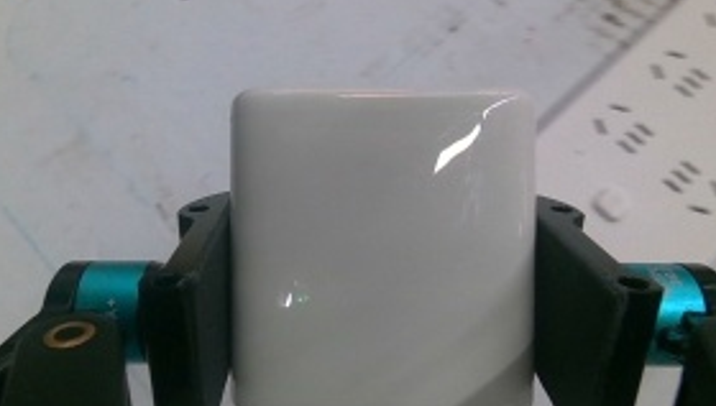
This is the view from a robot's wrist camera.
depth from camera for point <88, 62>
11.5 inches
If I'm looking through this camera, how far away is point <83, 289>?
3.3 inches
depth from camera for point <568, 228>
3.6 inches
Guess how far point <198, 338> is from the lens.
2.9 inches
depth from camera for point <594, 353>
3.0 inches
